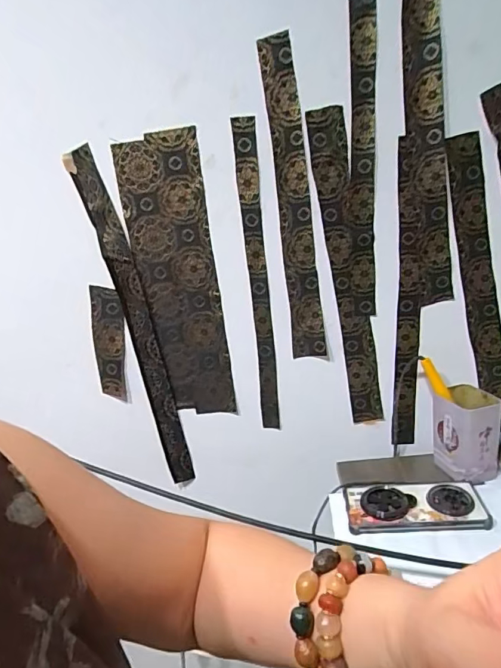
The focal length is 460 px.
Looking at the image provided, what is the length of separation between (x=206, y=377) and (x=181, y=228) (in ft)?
0.738

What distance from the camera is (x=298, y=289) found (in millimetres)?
655

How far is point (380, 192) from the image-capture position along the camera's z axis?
59.7 cm

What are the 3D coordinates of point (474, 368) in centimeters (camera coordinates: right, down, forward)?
(33.0, 5.1, 67.6)

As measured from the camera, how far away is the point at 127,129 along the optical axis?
714 millimetres

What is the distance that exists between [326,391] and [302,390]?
0.037 meters

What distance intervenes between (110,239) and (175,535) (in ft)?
1.440

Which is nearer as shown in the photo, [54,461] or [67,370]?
[54,461]

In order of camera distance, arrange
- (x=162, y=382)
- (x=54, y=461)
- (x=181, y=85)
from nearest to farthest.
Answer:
1. (x=54, y=461)
2. (x=181, y=85)
3. (x=162, y=382)

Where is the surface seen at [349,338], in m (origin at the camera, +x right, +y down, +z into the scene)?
(0.146, 0.007, 0.672)

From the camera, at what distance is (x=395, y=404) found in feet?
2.278

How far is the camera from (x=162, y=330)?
0.679 m

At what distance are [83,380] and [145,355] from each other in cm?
11.5

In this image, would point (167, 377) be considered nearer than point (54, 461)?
No

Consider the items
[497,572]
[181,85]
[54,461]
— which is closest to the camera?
[497,572]

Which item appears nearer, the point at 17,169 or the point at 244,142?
the point at 244,142

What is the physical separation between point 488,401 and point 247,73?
532 mm

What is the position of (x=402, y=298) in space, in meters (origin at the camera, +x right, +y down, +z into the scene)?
(0.216, -0.050, 0.649)

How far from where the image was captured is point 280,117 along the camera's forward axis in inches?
23.13

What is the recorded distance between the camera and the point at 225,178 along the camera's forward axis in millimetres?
619

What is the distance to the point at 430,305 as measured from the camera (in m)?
0.646

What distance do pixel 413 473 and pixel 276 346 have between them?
0.920 ft

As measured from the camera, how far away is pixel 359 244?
0.624 meters
